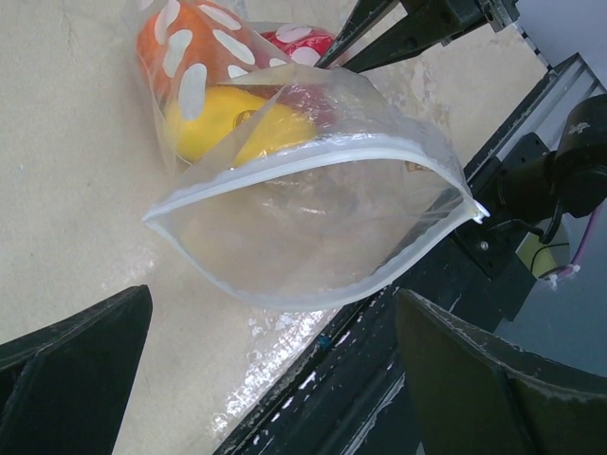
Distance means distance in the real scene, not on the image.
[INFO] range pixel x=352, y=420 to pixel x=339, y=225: 6 inches.
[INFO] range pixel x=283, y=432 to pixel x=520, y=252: 12 inches.
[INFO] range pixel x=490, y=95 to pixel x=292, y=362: 16 inches.
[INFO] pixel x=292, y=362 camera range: 13 inches.
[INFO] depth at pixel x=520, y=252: 18 inches.
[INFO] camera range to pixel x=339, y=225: 15 inches.
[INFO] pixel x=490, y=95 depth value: 20 inches.
